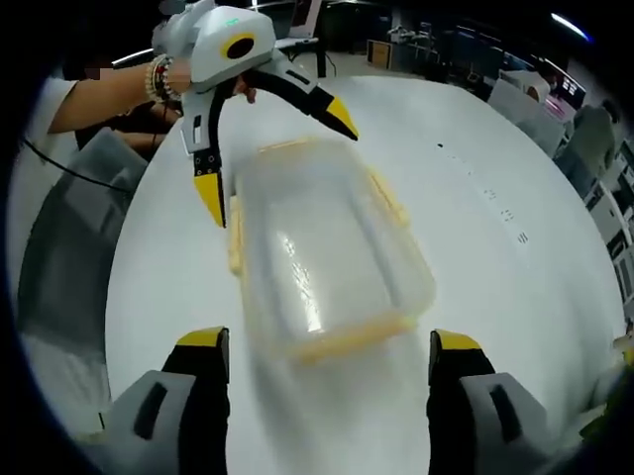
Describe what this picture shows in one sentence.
A clear plastic box with yellow clips sits on a white table in a workspace, with a hand-held gripper with yellow-tipped fingers beside it and another gripper's jaws in the foreground.

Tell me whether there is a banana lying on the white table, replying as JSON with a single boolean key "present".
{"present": false}

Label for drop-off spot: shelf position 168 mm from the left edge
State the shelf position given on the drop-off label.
The label gives the shelf position as 168 mm from the left edge.

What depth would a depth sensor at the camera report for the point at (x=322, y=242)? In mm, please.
211 millimetres.

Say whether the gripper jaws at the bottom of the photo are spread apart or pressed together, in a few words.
Spread apart

